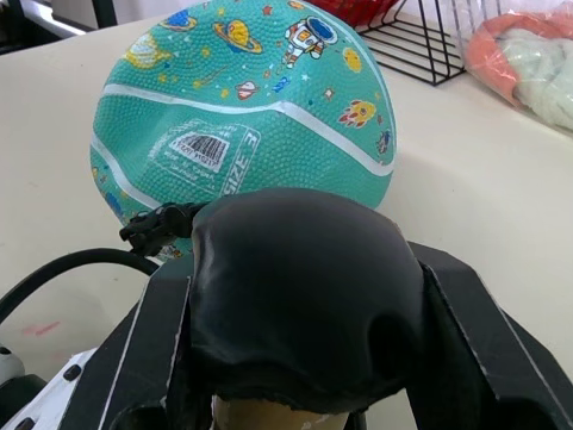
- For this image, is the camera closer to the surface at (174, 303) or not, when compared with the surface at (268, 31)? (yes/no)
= yes
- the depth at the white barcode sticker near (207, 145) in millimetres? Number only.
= 216
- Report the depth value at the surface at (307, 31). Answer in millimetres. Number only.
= 228
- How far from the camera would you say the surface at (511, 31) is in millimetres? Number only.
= 537
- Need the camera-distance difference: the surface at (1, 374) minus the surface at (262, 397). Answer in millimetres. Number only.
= 107
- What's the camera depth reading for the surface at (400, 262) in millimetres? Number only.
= 72
